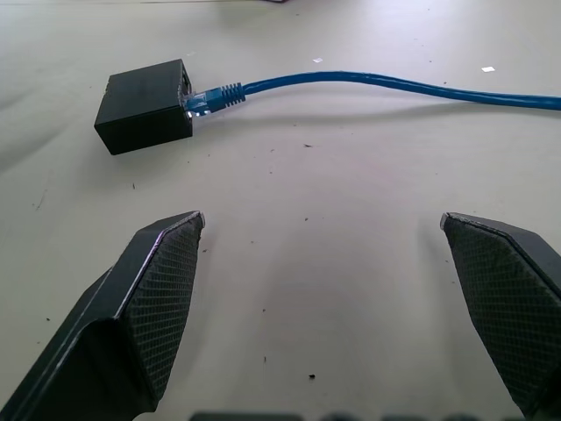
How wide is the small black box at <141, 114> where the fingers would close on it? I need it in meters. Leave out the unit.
0.041

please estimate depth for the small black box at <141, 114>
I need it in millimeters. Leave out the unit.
155

